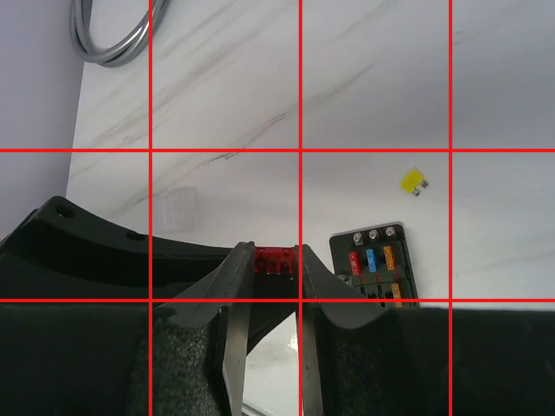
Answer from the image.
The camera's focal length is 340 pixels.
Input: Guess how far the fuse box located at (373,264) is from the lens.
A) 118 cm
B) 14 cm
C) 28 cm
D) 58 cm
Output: C
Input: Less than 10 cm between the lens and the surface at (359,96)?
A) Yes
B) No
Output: B
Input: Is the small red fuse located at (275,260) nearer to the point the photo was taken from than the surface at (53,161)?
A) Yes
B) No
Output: A
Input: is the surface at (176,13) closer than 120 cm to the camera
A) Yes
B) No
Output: A
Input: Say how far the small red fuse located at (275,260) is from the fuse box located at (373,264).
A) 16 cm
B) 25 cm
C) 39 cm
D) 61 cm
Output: A
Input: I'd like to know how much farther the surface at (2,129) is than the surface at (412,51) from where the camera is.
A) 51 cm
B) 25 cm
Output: B
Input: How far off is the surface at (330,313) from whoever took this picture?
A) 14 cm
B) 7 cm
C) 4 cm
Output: B
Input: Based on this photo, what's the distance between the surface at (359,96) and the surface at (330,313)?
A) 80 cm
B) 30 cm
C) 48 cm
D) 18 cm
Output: B
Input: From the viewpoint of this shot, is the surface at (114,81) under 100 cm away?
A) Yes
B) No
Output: A
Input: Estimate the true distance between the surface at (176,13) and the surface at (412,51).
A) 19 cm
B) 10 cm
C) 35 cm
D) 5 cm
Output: C
